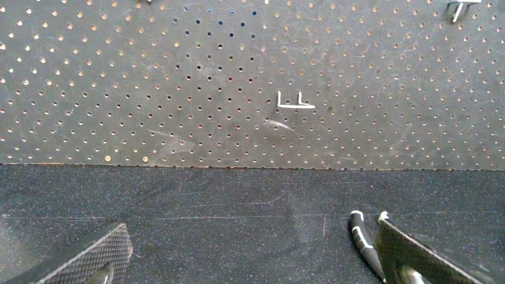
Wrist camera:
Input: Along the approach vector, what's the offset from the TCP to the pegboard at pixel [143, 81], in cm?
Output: About 24 centimetres.
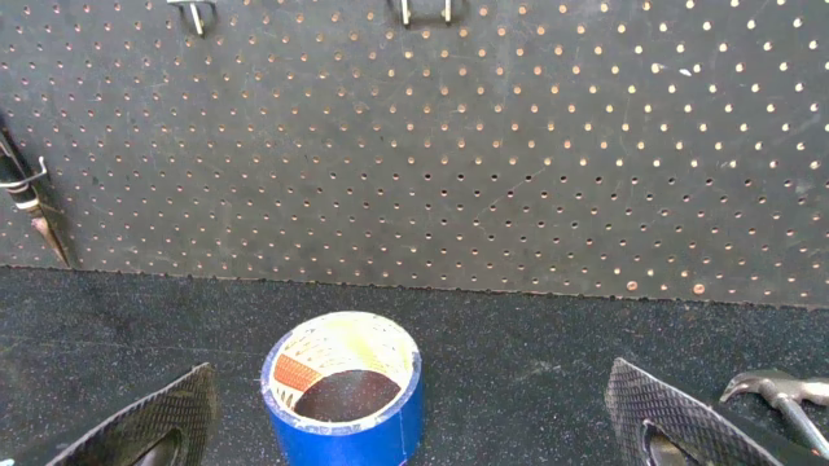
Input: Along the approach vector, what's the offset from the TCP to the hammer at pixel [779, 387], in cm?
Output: About 11 centimetres.
